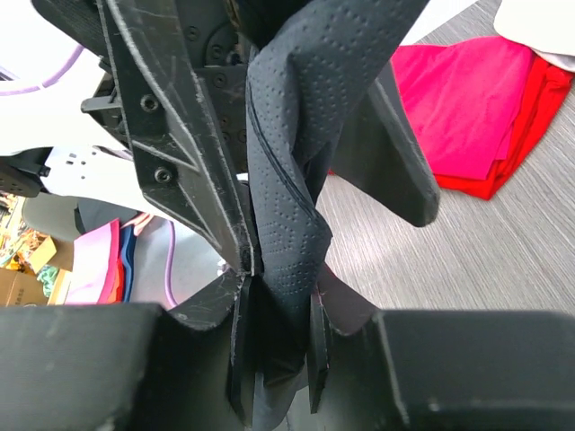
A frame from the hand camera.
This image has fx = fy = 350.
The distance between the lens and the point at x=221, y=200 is 10.3 centimetres.
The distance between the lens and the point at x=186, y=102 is 10.8 centimetres.
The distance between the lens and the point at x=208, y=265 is 64.2 centimetres.
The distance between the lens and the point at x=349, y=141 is 15.1 centimetres.
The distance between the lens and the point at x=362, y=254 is 47.3 centimetres.
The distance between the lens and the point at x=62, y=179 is 40.2 centimetres.
